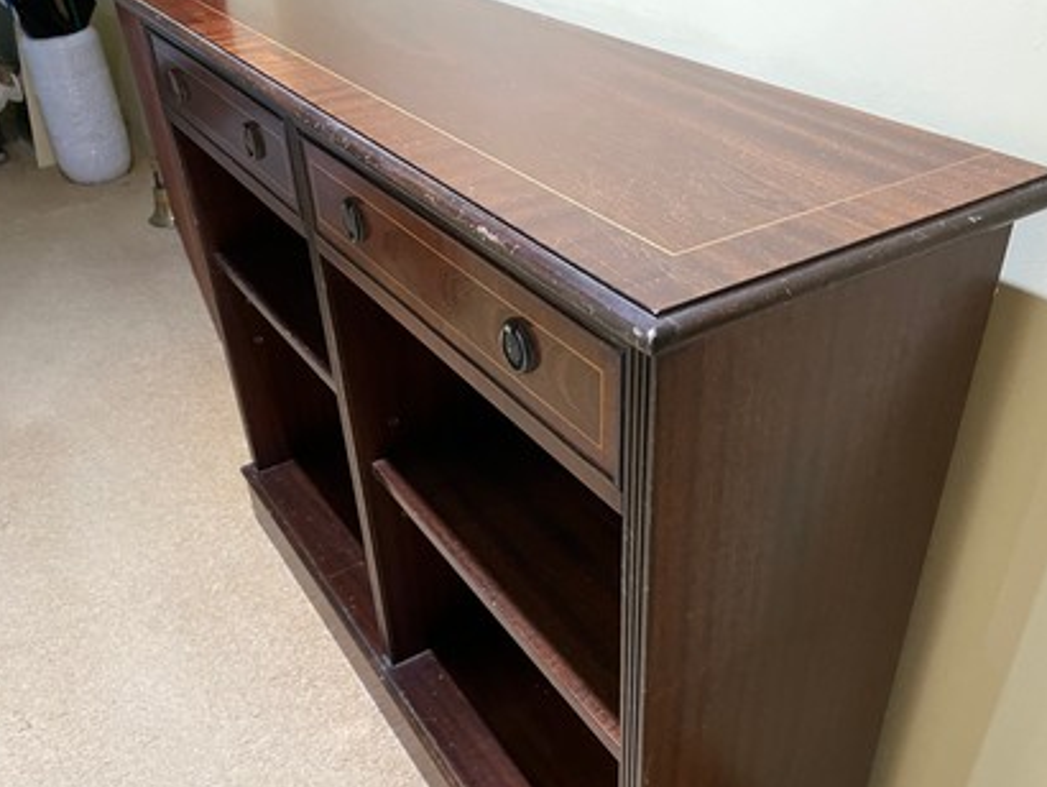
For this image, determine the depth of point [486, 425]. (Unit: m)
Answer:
about 1.76 meters
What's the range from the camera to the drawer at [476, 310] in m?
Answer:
about 1.25 meters
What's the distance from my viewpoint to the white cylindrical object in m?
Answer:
about 3.86 meters
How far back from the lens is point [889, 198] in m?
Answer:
about 1.15 meters
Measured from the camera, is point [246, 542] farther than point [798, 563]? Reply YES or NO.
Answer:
YES
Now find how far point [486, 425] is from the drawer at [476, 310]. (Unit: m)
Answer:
about 0.51 meters
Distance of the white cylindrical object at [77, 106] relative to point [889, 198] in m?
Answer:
about 3.22 meters
